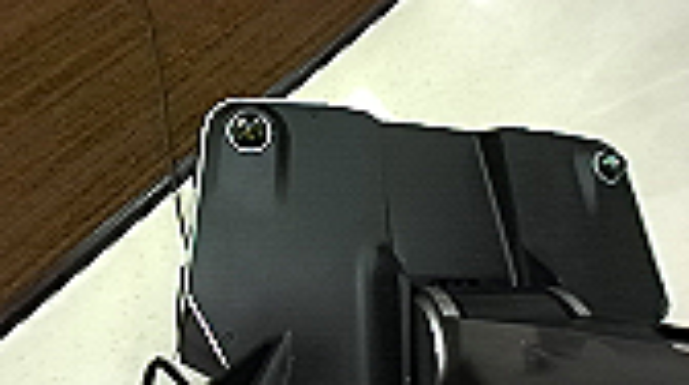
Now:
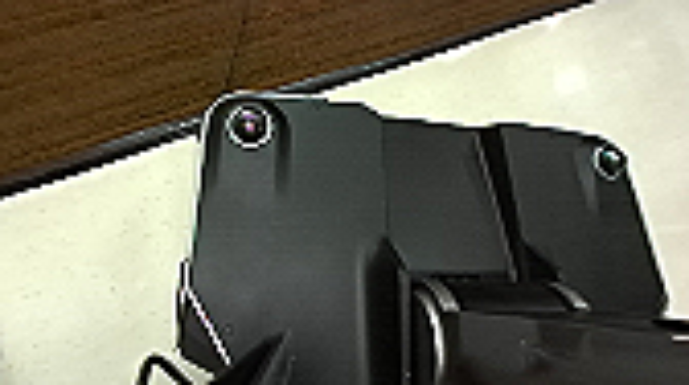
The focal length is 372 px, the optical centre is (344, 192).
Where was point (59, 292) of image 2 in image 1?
out of view
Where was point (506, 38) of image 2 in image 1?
out of view
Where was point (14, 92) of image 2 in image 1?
out of view
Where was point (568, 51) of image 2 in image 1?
out of view
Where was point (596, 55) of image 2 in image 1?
out of view
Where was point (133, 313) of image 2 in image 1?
out of view
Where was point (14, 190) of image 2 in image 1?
out of view
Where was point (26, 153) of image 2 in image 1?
out of view
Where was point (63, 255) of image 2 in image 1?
out of view
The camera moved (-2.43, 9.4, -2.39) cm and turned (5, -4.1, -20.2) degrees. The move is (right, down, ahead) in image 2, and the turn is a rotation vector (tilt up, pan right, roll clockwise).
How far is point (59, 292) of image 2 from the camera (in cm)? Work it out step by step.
Match in image 1: out of view, so can't triangulate
Depth ≈ 60.2 cm
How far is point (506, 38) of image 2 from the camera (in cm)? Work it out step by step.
Match in image 1: out of view, so can't triangulate
Depth ≈ 99.3 cm
